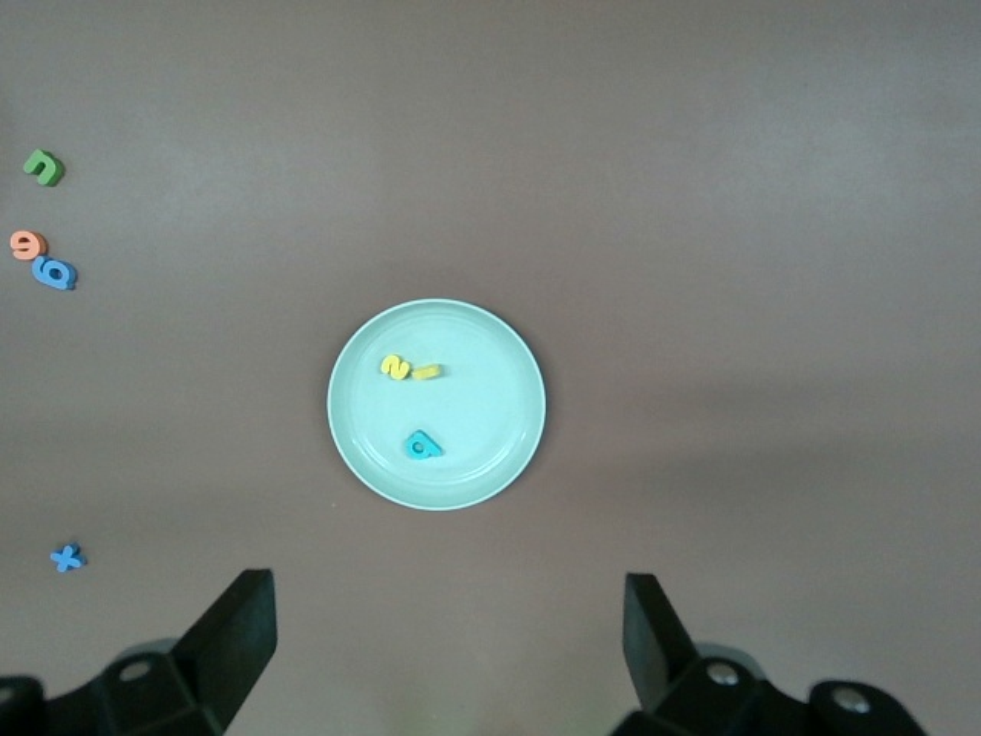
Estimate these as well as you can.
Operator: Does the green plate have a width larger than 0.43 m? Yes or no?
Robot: No.
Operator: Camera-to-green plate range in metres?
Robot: Looks like 0.562 m.
